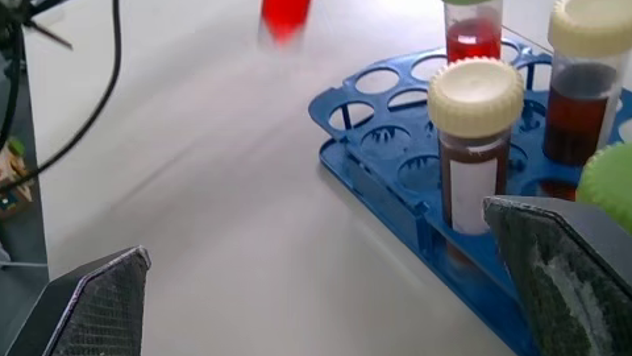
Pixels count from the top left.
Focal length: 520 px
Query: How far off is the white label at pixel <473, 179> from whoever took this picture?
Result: 8.4 inches
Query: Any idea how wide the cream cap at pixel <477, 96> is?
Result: 1.3 inches
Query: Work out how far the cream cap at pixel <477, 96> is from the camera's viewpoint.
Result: 7.5 inches
